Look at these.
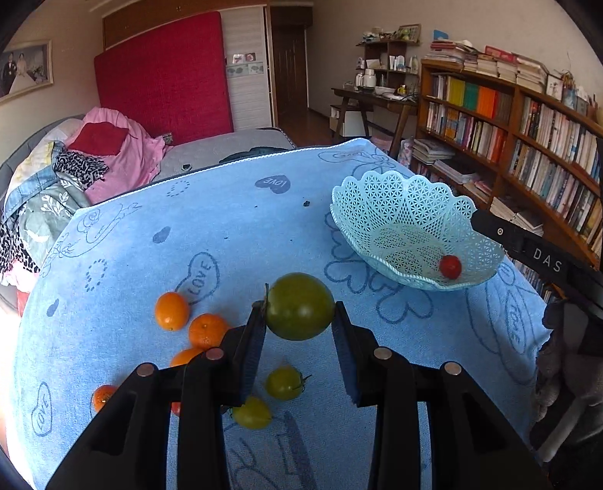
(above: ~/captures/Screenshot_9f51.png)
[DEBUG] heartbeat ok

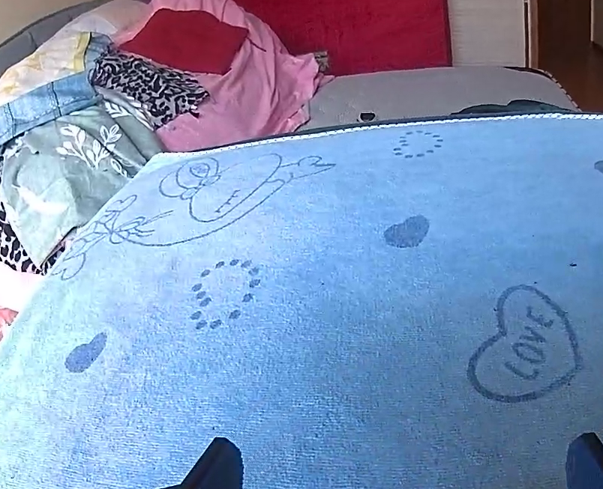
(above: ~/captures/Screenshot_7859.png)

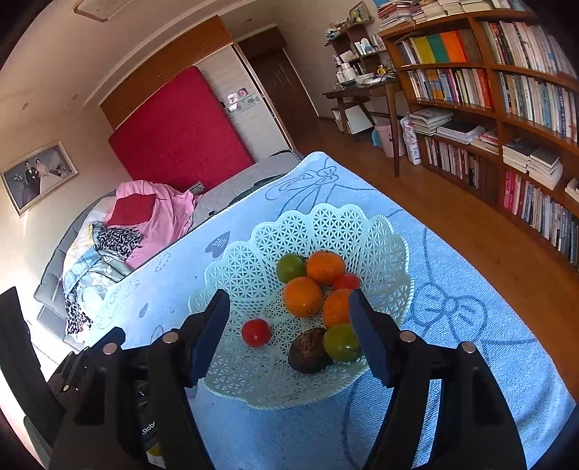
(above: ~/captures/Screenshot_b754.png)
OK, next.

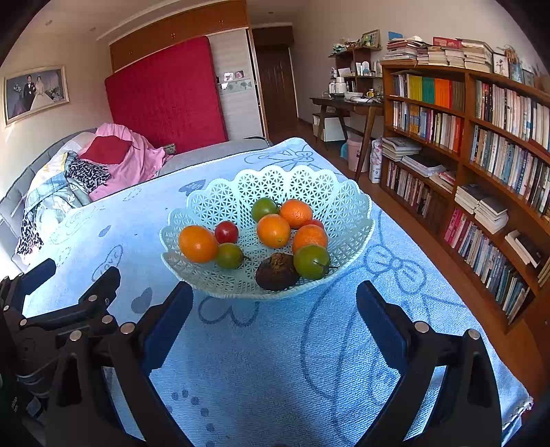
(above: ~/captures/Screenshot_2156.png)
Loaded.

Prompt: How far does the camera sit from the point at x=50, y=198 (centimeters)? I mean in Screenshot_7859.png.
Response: Depth: 85.5 centimetres.

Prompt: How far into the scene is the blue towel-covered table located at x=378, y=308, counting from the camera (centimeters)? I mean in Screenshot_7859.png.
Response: I'd estimate 25.8 centimetres.

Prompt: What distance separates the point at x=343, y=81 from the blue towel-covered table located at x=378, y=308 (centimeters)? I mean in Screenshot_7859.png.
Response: About 205.4 centimetres apart.

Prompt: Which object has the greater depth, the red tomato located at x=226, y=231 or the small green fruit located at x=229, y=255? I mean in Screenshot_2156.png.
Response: My answer is the red tomato.

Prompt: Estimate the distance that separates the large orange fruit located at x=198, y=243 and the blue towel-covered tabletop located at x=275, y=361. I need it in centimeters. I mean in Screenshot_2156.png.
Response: About 12.4 centimetres, straight-line.

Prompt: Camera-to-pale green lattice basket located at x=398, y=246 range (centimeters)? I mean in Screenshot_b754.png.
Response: 16.1 centimetres from the camera.

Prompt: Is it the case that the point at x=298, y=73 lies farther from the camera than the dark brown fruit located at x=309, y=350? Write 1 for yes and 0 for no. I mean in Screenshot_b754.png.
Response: 1

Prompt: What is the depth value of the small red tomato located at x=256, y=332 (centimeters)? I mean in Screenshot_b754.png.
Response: That's 19.4 centimetres.

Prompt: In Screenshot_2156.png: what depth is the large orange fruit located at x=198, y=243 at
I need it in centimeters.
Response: 18.9 centimetres, roughly.

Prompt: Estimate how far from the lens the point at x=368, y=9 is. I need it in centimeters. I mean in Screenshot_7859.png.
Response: It's 270.1 centimetres away.

